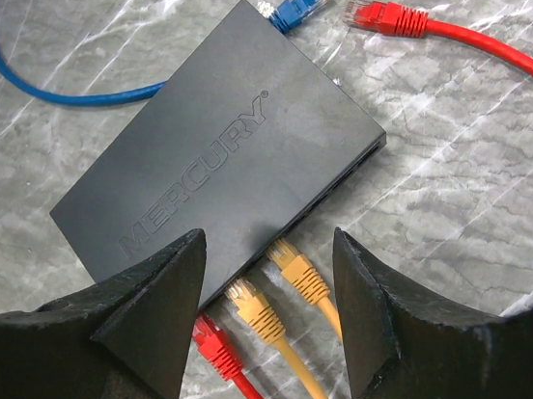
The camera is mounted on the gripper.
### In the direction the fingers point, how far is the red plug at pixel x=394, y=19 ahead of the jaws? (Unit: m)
About 0.111 m, forward only.

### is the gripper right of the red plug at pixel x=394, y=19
no

